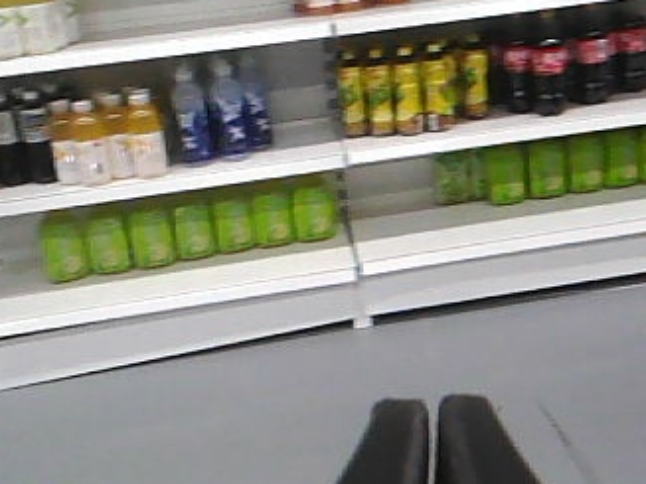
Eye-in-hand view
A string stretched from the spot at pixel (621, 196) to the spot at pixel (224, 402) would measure 1.12 m.
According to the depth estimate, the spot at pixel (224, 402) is 2.08 m from the camera.
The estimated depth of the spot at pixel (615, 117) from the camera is 2.24 m.
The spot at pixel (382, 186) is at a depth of 2.57 m.
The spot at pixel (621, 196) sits 2.43 m from the camera.
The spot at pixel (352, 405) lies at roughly 1.99 m from the camera.
